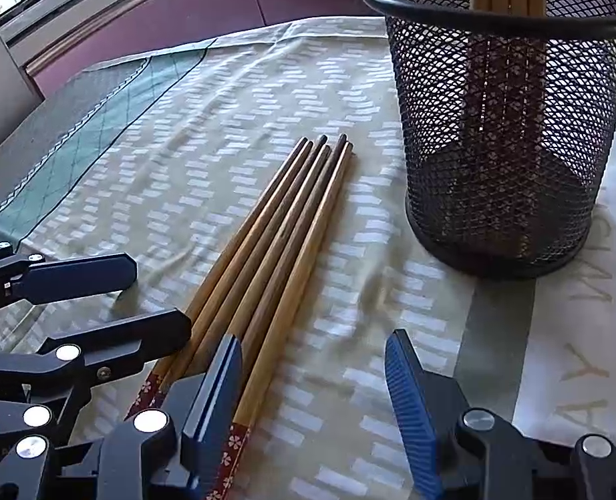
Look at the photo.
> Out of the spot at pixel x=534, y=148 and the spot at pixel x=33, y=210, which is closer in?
spot at pixel x=534, y=148
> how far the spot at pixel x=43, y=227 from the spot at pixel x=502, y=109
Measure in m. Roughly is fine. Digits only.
0.27
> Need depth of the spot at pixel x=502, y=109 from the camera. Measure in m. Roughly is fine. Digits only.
0.09
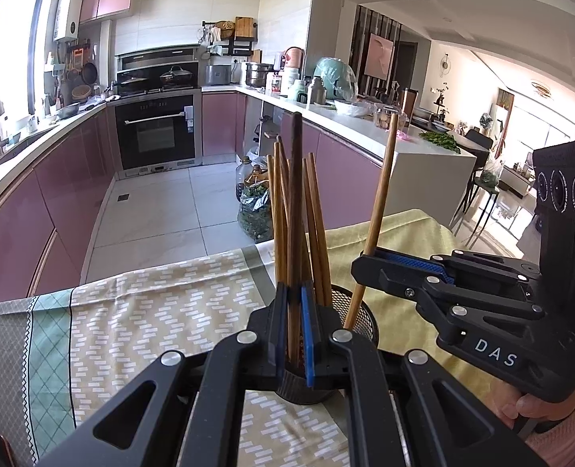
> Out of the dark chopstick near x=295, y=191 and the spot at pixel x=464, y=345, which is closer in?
spot at pixel x=464, y=345
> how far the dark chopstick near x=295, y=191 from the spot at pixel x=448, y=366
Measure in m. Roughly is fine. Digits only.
0.29
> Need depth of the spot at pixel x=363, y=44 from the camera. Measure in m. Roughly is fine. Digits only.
2.60
